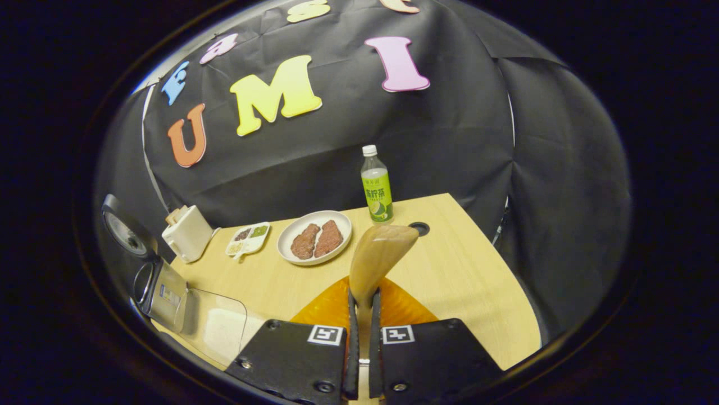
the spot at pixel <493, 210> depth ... 0.685 m
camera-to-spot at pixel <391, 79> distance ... 0.446 m
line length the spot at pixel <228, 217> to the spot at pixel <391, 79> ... 0.928 m
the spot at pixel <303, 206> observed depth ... 0.674 m
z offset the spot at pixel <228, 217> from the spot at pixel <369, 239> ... 0.588 m
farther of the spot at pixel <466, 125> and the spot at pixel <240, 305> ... the spot at pixel <466, 125>
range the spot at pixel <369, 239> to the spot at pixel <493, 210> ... 0.860 m
